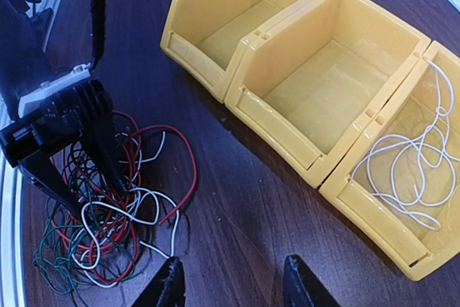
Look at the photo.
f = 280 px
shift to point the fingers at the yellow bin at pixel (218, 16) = Left 0.02 metres and up 0.07 metres
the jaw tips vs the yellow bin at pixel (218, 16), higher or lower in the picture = Lower
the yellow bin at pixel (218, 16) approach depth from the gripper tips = 0.31 metres
